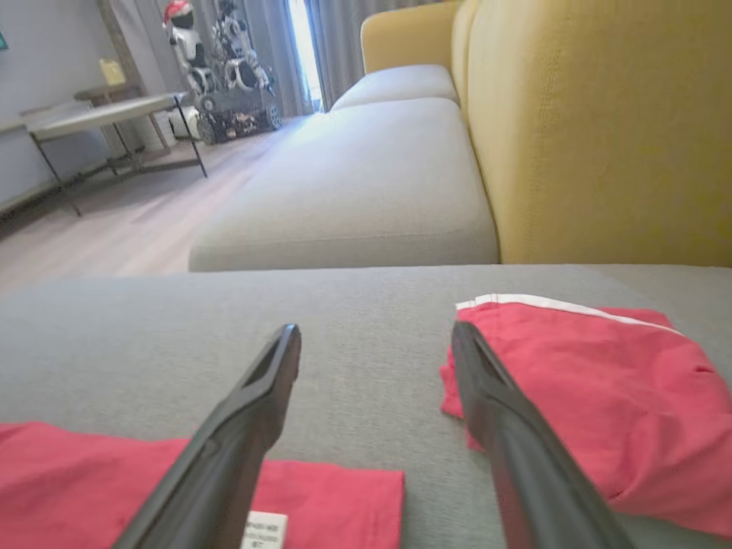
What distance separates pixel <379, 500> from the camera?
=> 19.1 cm
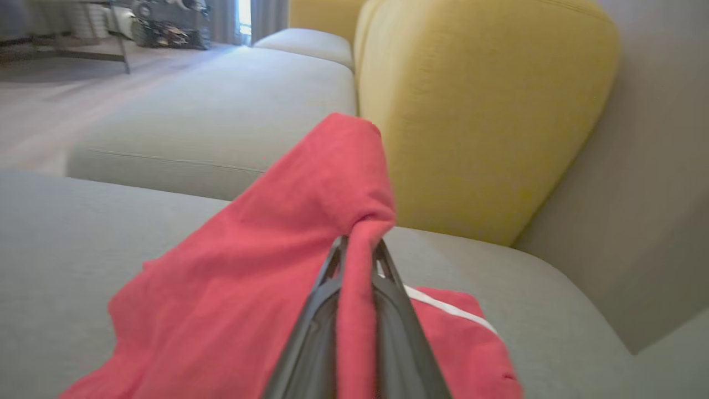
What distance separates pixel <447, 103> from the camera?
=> 37.0 cm
